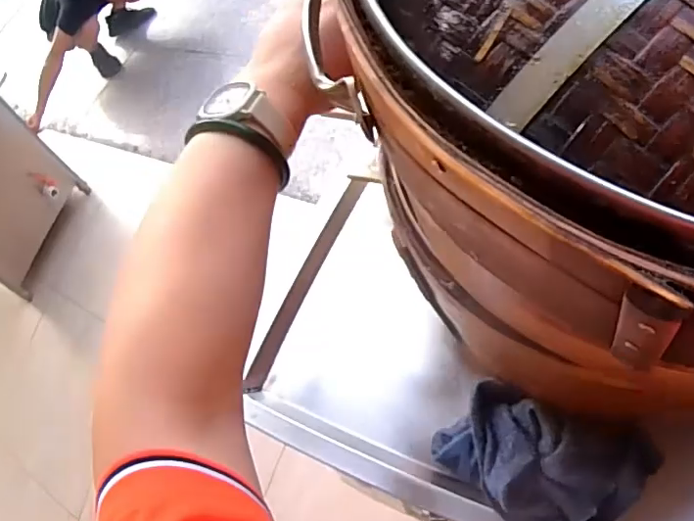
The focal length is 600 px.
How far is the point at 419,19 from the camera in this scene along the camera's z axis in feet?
0.796

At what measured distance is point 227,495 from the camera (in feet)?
0.705

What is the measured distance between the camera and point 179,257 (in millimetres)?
265

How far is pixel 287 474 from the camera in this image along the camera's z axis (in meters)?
1.400

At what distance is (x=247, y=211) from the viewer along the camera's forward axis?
31.0cm

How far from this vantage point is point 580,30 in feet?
0.649

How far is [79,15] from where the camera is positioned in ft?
8.148
